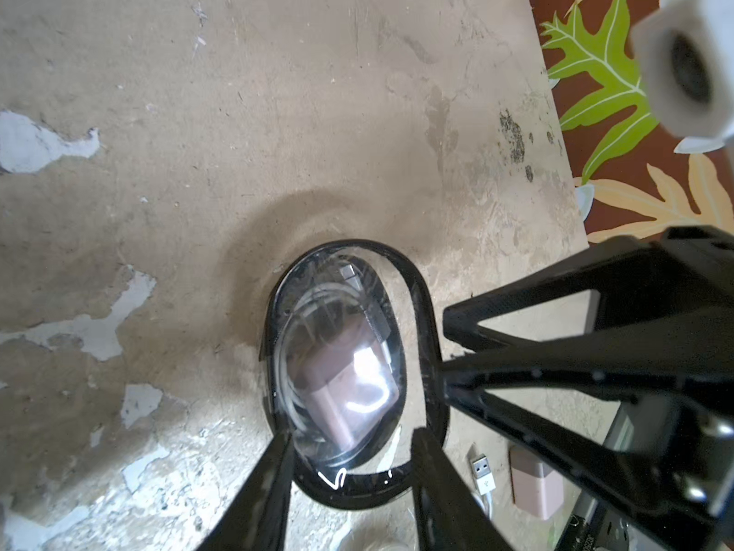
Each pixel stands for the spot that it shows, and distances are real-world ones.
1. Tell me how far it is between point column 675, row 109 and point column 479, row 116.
24.6 cm or so.
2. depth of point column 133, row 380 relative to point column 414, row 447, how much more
By about 2.5 cm.
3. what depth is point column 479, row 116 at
Looks like 30.9 cm.
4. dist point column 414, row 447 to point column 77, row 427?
roughly 11.9 cm
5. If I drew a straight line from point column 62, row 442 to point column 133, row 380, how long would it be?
Approximately 2.6 cm.
